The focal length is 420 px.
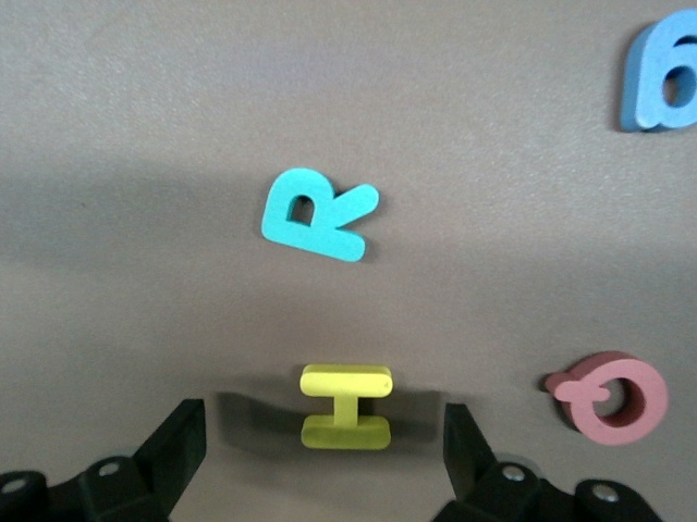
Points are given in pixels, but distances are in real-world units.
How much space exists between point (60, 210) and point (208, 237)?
51 millimetres

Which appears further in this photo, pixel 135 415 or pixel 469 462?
pixel 135 415

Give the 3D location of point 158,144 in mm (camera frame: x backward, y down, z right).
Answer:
(-137, -40, -63)

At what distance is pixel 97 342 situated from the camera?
0.491 feet

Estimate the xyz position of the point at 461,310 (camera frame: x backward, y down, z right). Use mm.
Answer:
(-145, 15, 38)

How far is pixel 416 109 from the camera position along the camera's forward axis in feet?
0.44

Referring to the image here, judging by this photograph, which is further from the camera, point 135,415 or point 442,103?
point 135,415

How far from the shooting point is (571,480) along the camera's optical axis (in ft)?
0.51

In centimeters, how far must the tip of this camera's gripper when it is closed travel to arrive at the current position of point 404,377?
3.9

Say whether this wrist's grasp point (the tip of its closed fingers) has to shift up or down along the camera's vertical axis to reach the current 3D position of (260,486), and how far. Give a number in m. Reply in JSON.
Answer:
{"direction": "down", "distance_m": 0.022}

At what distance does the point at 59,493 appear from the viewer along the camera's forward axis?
0.10 metres

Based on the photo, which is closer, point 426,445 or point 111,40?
point 111,40

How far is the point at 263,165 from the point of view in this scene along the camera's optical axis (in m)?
0.14

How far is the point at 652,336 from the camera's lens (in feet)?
0.48

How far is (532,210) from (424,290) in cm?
4.4

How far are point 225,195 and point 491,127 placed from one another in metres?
0.09

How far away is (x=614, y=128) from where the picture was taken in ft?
0.44

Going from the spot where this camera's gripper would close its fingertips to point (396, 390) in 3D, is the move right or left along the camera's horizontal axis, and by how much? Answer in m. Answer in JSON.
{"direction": "right", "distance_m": 0.027}

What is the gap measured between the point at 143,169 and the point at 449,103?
0.10 m

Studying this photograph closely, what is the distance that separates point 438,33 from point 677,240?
104mm

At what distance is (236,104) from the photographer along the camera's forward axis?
5.27 inches

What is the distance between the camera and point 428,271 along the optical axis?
14.3 cm

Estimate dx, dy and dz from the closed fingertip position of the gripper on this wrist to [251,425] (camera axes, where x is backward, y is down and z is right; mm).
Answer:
(9, -3, -27)

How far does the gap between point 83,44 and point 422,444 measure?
176 millimetres

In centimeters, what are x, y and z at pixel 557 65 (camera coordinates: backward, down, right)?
(-13.0, -6.2, 6.4)
